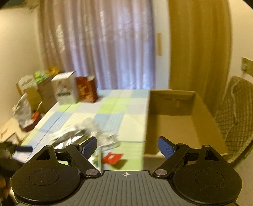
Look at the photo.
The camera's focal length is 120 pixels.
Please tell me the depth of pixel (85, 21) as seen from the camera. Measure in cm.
Around 117.6 cm.

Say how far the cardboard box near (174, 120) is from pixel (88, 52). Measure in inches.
They're about 55.8 in apart.

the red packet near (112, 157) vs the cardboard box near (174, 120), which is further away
That's the cardboard box.

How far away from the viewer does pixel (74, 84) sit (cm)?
Maybe 65.4 cm.

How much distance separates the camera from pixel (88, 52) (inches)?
That's 55.5 in.

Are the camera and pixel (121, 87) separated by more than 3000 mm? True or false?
False.

